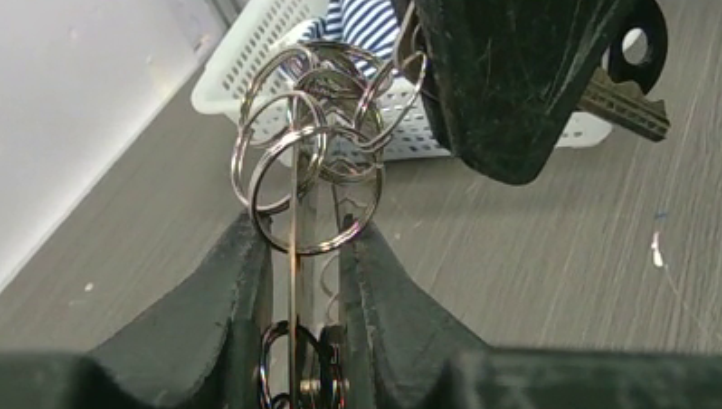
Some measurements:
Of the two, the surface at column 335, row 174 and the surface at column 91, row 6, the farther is the surface at column 91, row 6.
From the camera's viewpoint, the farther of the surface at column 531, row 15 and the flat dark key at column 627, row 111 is the flat dark key at column 627, row 111.
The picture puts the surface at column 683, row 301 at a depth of 0.457 meters.
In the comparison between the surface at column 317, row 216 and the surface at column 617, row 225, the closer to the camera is the surface at column 317, row 216.
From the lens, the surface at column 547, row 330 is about 0.476 meters away.
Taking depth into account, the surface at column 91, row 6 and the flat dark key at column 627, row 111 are 0.767 meters apart.
